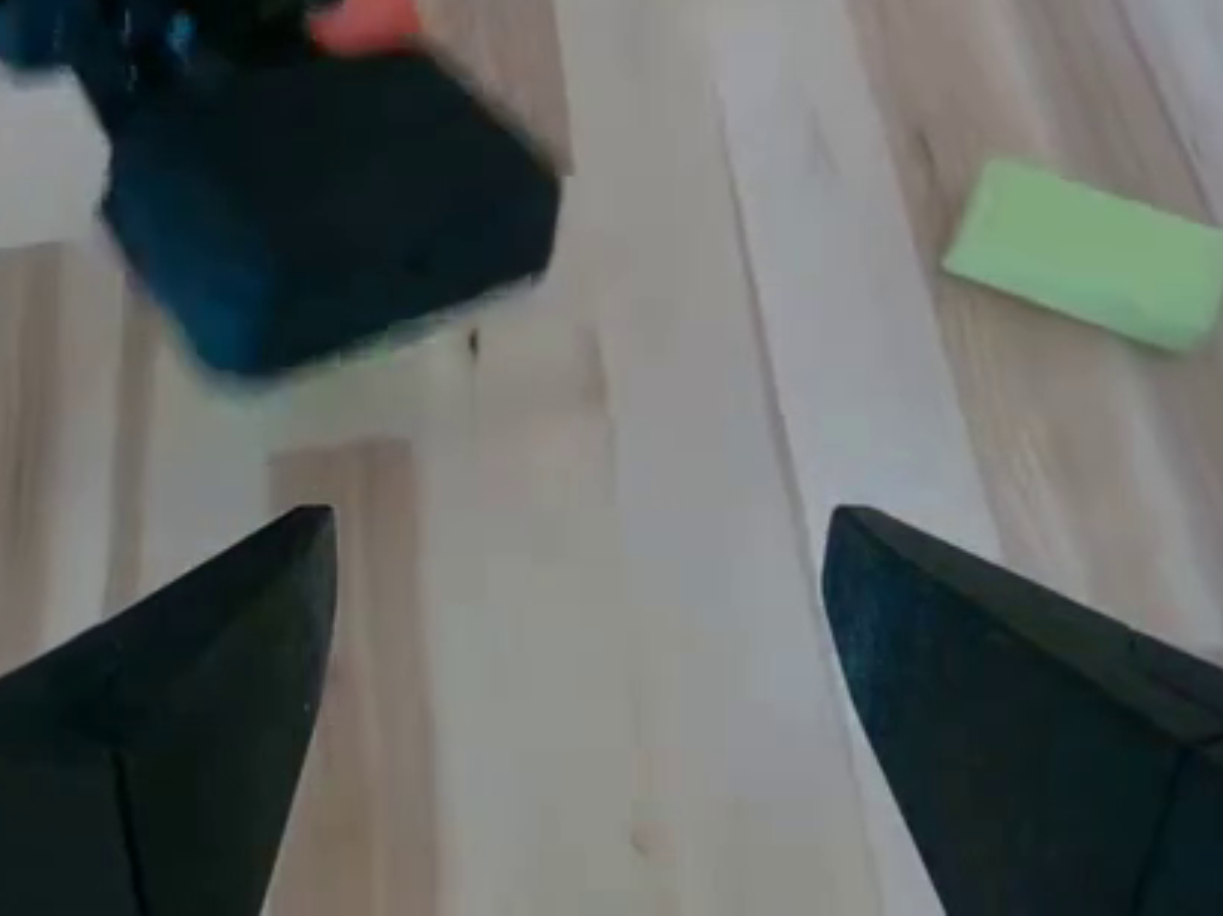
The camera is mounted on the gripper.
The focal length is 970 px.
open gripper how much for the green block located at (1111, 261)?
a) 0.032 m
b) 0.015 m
a
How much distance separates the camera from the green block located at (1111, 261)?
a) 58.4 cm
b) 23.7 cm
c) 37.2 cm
b
